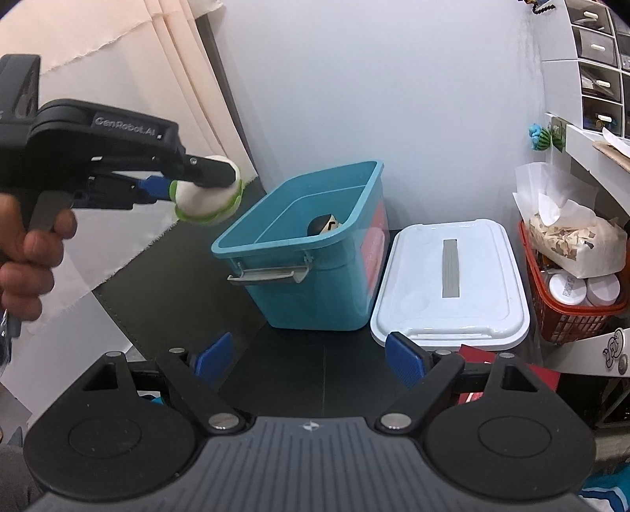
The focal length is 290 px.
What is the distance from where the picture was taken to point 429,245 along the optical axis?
1.461 feet

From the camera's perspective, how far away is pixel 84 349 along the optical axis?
0.951 ft

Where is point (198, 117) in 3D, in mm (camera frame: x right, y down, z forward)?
(-196, -258, 436)

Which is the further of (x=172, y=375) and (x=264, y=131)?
(x=264, y=131)

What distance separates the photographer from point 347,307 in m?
0.352

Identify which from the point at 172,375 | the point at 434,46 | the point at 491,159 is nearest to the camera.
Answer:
the point at 172,375

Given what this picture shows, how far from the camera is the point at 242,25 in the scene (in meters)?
0.451

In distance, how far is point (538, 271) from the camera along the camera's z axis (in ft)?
0.917

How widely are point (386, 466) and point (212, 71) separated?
2.115ft

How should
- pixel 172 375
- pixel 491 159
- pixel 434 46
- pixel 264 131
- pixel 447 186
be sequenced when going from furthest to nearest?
1. pixel 264 131
2. pixel 447 186
3. pixel 491 159
4. pixel 434 46
5. pixel 172 375

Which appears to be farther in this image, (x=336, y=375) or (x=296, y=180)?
(x=296, y=180)

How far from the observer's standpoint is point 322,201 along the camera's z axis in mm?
551

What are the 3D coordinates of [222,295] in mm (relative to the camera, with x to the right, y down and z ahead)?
(-140, 47, 449)

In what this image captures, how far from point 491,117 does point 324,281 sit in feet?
1.330

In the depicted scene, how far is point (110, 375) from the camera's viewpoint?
73 mm

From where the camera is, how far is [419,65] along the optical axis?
1.275 feet

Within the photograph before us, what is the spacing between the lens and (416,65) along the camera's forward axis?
0.392 metres

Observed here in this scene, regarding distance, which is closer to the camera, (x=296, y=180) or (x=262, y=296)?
(x=262, y=296)

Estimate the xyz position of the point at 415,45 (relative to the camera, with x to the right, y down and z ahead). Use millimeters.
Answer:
(177, -375, 368)

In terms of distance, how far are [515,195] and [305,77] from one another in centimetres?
44.1

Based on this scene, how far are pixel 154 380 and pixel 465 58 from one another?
0.556m

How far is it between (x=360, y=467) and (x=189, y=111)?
52.6 cm

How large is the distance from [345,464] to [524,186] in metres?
0.477
